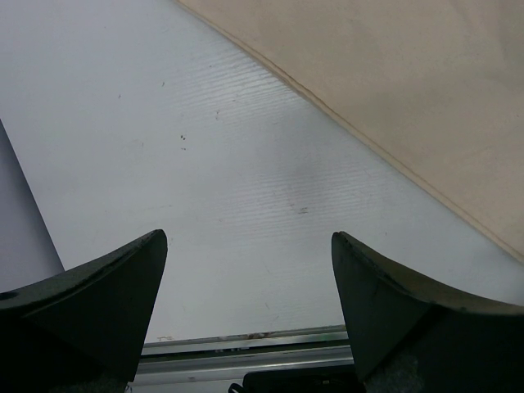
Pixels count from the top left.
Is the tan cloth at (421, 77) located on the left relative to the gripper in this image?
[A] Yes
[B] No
[B] No
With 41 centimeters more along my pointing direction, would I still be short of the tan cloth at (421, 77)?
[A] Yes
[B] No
[B] No
